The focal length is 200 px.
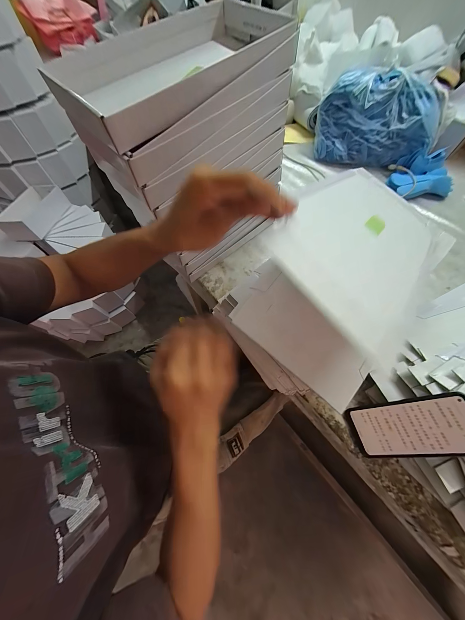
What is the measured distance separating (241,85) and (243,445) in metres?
0.657

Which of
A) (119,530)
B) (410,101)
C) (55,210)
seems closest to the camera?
(119,530)

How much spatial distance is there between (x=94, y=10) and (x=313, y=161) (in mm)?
2170

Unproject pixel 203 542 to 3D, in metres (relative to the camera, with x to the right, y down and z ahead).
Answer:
(-0.033, 0.265, 0.229)

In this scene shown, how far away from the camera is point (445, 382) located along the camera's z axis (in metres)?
0.305

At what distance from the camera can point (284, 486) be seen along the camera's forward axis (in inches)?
34.48

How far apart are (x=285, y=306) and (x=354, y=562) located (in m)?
1.142

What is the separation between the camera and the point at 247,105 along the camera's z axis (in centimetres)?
28.5

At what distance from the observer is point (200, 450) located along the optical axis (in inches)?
9.25

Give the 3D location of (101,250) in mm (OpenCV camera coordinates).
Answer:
(-189, -86, 290)

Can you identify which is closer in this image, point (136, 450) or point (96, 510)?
point (96, 510)

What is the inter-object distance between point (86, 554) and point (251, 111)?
0.537 metres

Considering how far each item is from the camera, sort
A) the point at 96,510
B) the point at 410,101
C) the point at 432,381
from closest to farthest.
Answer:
the point at 96,510 → the point at 432,381 → the point at 410,101

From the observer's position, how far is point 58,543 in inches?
6.03

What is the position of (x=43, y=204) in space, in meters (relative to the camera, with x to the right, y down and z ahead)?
(-0.958, -0.536, 1.017)

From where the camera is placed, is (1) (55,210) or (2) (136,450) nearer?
(2) (136,450)

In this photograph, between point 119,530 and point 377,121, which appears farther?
point 377,121

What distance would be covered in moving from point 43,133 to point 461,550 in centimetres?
180.7

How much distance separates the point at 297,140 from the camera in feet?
2.438

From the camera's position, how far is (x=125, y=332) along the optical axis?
3.870 feet

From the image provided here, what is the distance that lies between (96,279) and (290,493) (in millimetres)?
1102

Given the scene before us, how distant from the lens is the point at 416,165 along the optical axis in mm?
583

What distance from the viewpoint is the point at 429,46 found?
2.178ft
